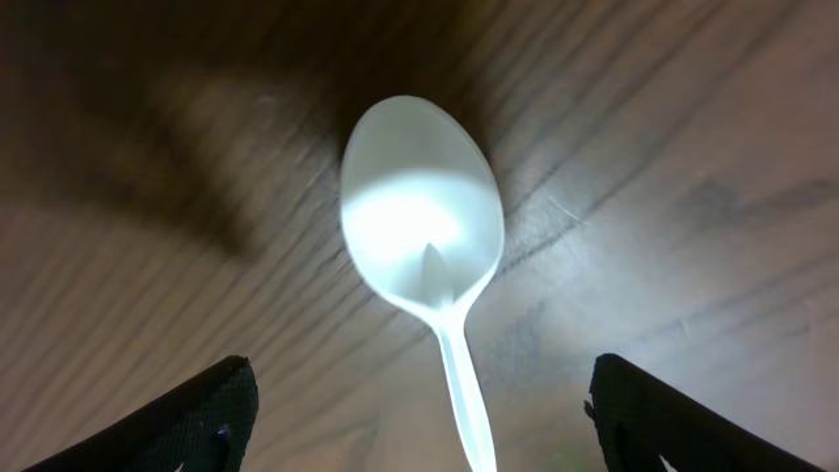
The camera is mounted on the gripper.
What is the projected distance from the fingertips to the spoon along the approach direction?
Options: 40 mm | 21 mm
21 mm
The gripper needs to line up with the white handle; what side-to-side move does that take?
Right: 16 mm.
sideways + vertical offset from gripper axis to the spoon
Options: right: 1 mm; down: 37 mm | right: 1 mm; up: 37 mm
right: 1 mm; up: 37 mm
